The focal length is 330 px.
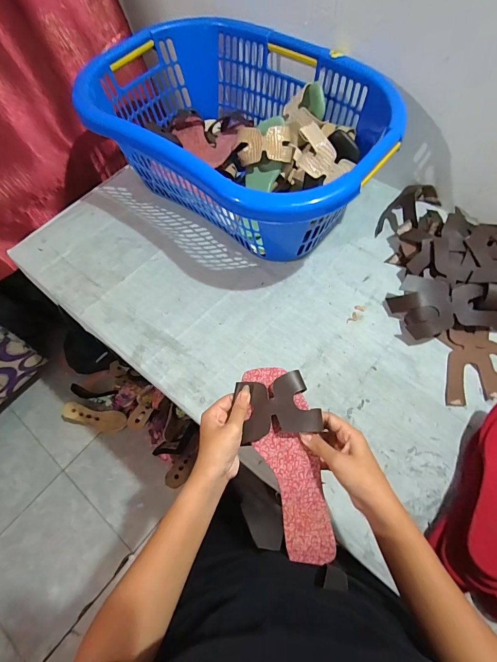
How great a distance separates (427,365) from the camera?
58.7cm

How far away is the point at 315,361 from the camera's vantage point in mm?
596

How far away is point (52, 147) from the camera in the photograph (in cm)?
84.0

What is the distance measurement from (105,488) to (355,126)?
1.324 metres

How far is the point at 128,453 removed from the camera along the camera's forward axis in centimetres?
126.3

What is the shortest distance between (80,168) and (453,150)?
0.894m

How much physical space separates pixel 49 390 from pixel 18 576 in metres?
0.645

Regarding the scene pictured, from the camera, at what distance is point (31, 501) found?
47.48 inches

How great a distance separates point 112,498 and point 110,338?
32.04 inches

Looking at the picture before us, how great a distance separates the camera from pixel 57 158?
2.819 feet

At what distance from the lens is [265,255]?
672 millimetres

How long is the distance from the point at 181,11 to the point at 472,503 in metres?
1.199

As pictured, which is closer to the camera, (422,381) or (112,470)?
(422,381)

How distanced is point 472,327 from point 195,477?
0.545 metres

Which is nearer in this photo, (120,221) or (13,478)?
(120,221)

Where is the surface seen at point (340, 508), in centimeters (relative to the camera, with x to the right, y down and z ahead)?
(13.3, 25.6, 48.0)

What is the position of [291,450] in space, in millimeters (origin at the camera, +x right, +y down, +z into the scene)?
(52, 144, 400)

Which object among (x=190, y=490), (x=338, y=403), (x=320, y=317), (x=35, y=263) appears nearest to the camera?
(x=190, y=490)

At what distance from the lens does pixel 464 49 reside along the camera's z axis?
53.7cm

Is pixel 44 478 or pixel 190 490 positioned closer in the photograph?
pixel 190 490

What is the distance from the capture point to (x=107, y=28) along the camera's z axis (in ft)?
2.670

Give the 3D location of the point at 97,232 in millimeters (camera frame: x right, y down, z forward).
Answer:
(-341, -224, 750)

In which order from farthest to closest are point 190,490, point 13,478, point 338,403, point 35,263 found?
1. point 13,478
2. point 35,263
3. point 338,403
4. point 190,490
